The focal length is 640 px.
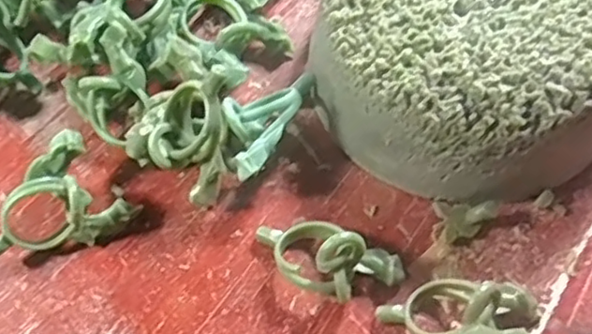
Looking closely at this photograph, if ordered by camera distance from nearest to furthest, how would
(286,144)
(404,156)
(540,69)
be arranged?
(540,69), (404,156), (286,144)

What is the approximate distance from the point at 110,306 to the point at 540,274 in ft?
0.46

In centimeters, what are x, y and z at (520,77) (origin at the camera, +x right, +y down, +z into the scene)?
(6.5, -2.6, 18.9)

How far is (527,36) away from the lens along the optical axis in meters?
0.20

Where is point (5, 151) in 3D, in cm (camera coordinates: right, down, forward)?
(-10.6, -0.6, 23.2)

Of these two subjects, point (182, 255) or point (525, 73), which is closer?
point (525, 73)

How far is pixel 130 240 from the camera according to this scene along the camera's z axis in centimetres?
21.7

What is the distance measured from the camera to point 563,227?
0.22m

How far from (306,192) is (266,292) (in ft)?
0.12

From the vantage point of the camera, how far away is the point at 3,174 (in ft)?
0.75

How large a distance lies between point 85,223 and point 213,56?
7.2 centimetres

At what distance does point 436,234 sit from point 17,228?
143mm

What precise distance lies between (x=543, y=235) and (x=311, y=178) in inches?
3.12

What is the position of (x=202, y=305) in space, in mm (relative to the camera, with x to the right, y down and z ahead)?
(-30, 44, 207)

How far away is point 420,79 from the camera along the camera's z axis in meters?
0.19

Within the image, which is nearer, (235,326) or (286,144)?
(235,326)

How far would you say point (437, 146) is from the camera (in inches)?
7.83

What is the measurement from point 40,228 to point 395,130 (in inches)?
4.88

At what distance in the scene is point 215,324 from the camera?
0.669ft

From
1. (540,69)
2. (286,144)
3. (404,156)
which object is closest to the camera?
(540,69)

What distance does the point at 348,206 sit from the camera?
0.726 feet

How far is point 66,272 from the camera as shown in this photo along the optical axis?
21.2cm

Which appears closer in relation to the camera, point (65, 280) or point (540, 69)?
point (540, 69)
